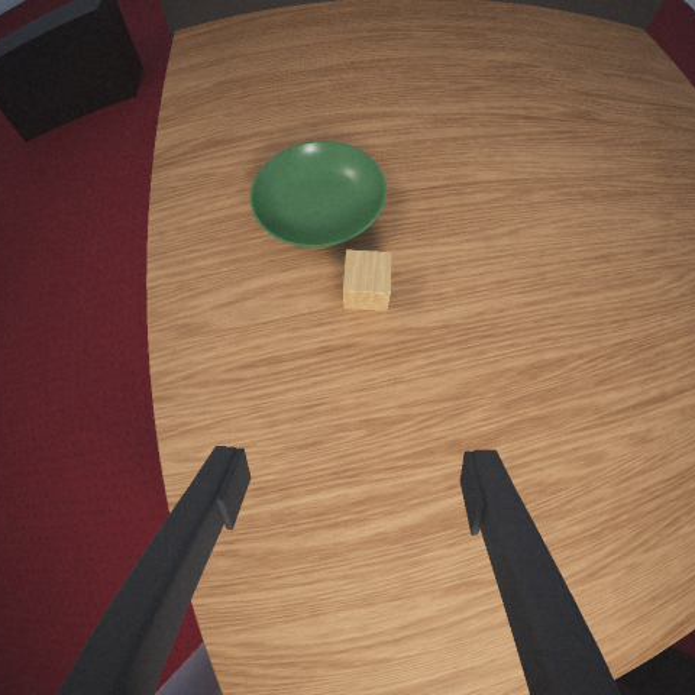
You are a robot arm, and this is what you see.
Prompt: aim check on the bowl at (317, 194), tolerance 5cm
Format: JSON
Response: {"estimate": false}

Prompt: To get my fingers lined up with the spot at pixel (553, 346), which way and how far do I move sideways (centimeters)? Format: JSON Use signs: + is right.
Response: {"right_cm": 20.0}

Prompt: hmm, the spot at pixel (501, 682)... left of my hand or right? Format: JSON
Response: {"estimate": "right"}

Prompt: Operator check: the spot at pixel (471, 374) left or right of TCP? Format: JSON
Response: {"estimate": "right"}

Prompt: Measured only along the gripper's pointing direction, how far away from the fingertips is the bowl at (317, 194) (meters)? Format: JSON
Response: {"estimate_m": 0.399}

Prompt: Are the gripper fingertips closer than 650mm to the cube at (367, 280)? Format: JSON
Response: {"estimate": true}

